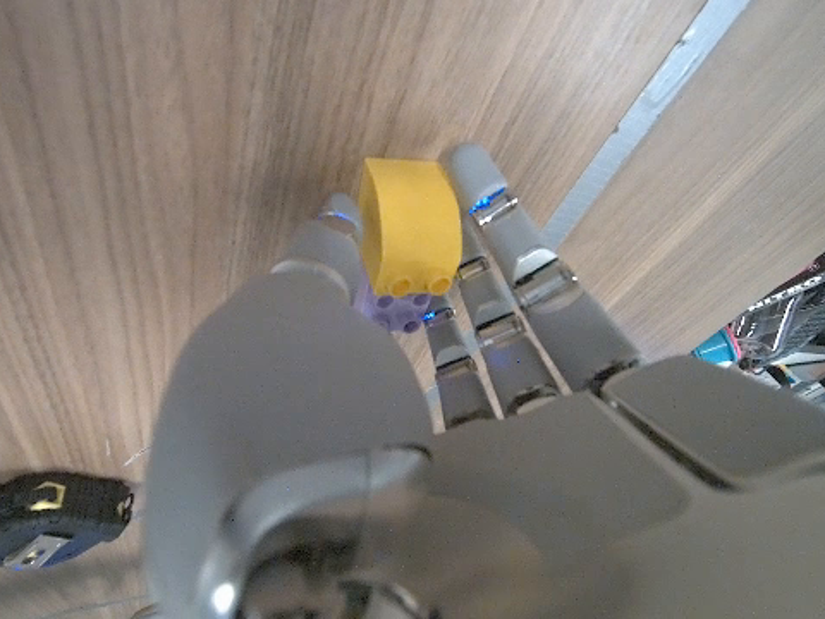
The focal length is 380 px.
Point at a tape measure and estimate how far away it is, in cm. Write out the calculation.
Location: (50, 513)
Edges: (17, 477), (23, 568)
Span in pixels = √((23 − 17)² + (568 − 477)²) = 91 px
Real span ≈ 5.4 cm
Depth = focal length × real span / span in pixels = 380 × 5.4 / 91 = 22.5 cm
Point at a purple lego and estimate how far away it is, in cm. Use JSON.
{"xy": [397, 312], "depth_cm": 16.7}
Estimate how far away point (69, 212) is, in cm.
13.3
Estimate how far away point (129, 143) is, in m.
0.12
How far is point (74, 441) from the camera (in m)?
0.23
